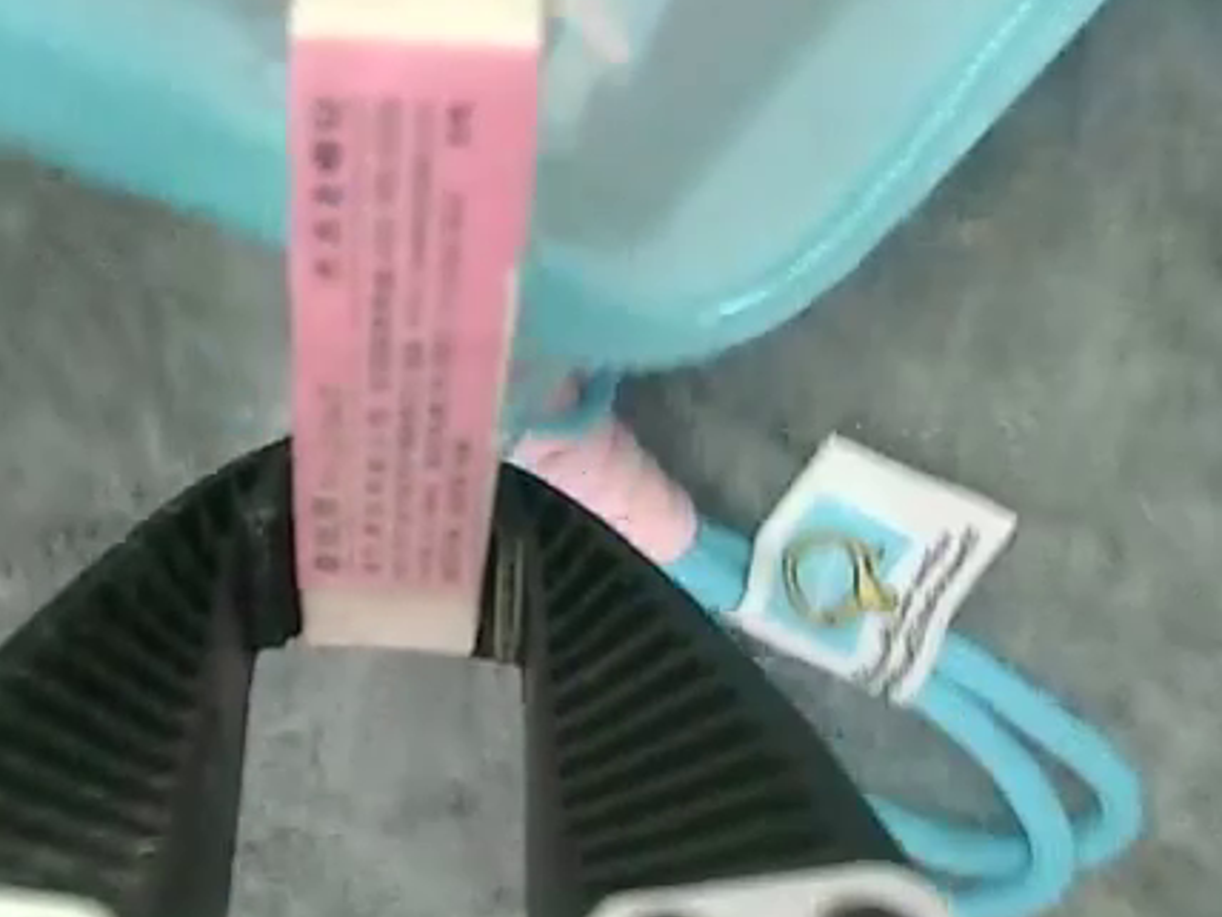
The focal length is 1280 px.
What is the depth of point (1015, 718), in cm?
17.5
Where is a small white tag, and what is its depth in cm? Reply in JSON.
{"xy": [852, 561], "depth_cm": 16.7}
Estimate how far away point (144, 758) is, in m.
0.09
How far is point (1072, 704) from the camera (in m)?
0.18
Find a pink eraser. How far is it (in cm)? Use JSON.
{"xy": [415, 295], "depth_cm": 9.2}
